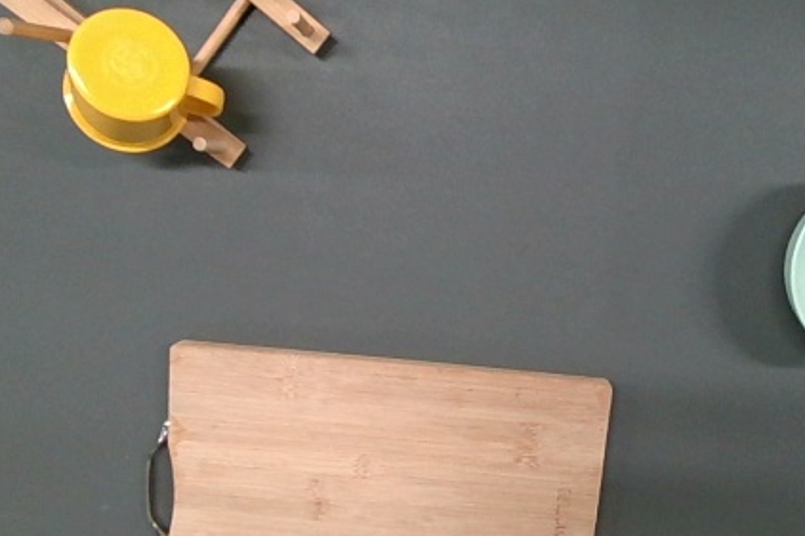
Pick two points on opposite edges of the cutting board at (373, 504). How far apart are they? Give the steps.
Actual size ~ 32.5 cm
Edges: (174, 486), (594, 526)
Size in pixels = sqrt((594 - 174)**2 + (526 - 486)**2) = 422 px
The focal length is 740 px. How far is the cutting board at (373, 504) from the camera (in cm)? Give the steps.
Distance from the camera = focal length * actual size / size in pixels = 740 * 32.5 / 422 = 57.0 cm
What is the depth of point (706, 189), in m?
0.537
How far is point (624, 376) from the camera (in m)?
0.560
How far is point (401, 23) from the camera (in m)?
0.524
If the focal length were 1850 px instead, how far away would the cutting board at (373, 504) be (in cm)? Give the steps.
Distance from the camera = focal length * actual size / size in pixels = 1850 * 32.5 / 422 = 142.5 cm
